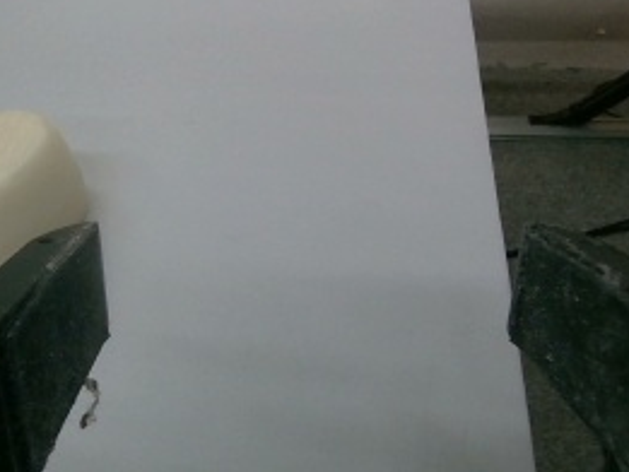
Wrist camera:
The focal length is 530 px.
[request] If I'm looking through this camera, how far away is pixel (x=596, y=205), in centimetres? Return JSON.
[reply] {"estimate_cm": 115.0}
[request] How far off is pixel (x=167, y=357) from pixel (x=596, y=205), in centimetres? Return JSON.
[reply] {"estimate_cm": 119.4}
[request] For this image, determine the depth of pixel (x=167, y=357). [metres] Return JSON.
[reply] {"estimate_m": 0.138}
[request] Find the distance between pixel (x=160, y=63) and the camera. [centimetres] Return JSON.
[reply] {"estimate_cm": 26.8}
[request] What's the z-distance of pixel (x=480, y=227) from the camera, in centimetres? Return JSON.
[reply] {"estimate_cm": 16.2}
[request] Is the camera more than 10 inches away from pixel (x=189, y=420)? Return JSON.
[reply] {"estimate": false}
